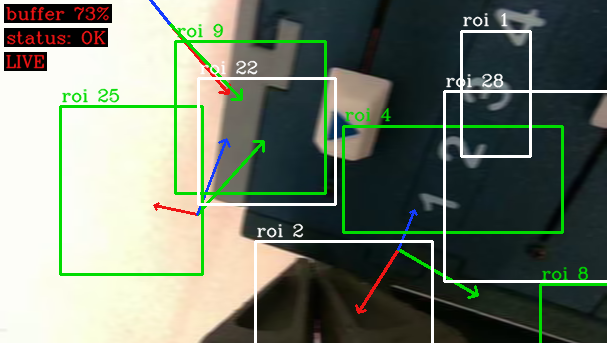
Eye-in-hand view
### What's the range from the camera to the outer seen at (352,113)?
~9.6 cm

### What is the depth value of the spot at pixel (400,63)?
~10.0 cm

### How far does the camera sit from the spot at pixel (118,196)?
~24.7 cm

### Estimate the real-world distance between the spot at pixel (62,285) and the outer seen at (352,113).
~27.1 cm

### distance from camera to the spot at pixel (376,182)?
~11.1 cm

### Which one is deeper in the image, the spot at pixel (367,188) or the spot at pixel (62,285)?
The spot at pixel (62,285)

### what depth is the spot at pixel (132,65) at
~21.2 cm

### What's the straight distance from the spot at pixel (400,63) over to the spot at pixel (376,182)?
~2.8 cm

